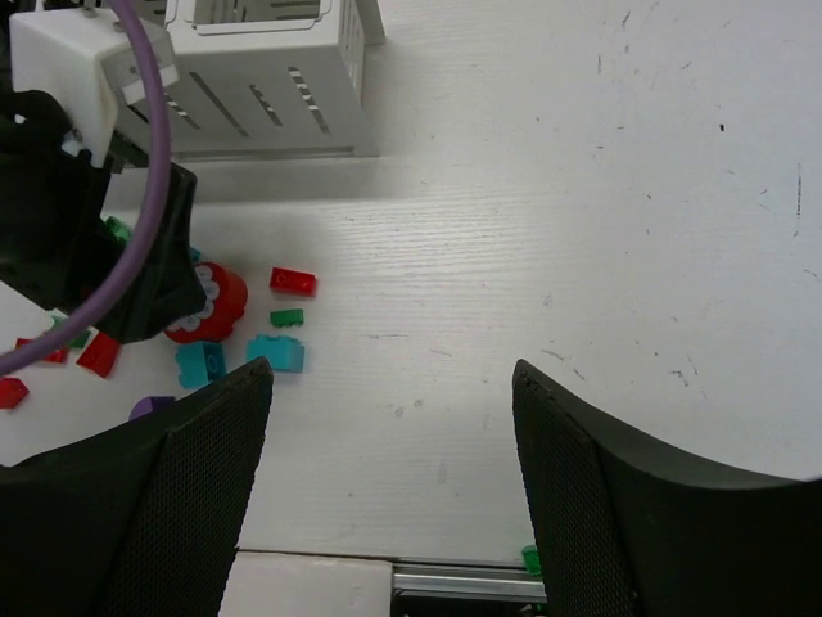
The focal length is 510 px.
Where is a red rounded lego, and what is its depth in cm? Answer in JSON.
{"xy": [226, 292], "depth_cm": 36.4}
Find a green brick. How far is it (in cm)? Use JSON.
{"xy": [280, 318], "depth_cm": 38.0}
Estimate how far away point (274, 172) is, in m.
0.406
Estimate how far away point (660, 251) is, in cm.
36.2
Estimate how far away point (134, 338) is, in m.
0.275
